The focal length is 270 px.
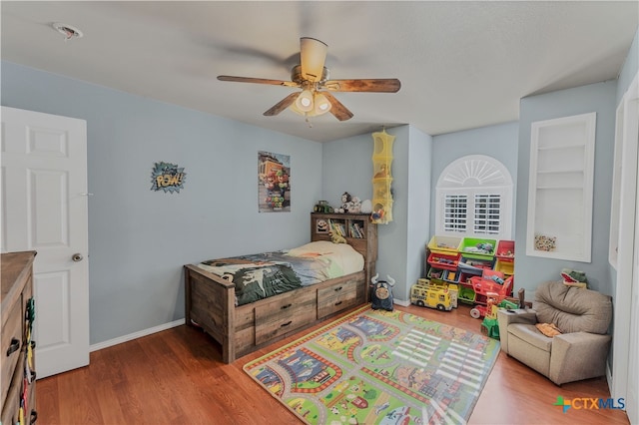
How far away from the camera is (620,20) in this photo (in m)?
1.59

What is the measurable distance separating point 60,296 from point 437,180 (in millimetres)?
4587

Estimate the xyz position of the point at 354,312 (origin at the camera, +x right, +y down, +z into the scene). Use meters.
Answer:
(0.46, 1.29, 3.47)

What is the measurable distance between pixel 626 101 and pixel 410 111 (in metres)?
1.70

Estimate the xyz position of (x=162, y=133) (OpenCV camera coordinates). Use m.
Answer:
(-1.70, -0.86, 2.92)

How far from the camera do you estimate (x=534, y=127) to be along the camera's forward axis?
270cm

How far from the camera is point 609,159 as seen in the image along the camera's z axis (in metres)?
2.32

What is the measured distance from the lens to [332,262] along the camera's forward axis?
3371 mm

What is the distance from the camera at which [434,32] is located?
67.0 inches

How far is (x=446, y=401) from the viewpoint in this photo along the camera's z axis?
1916 mm

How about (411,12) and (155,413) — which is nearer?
(411,12)

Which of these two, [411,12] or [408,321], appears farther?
[408,321]

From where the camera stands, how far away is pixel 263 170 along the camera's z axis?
3.86m

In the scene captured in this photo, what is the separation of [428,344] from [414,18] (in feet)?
8.97

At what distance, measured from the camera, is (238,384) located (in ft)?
6.86

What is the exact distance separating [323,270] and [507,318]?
1.85m

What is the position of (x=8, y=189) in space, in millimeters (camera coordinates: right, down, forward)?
(-2266, -171, 1964)

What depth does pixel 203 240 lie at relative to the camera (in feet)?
10.7

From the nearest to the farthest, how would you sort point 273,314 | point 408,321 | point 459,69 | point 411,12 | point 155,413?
point 411,12 < point 155,413 < point 459,69 < point 273,314 < point 408,321

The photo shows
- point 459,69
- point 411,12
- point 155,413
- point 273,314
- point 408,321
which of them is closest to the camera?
point 411,12

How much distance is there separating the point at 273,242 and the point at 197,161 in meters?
1.56

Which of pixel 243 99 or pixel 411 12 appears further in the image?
pixel 243 99

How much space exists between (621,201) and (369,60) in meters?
2.06
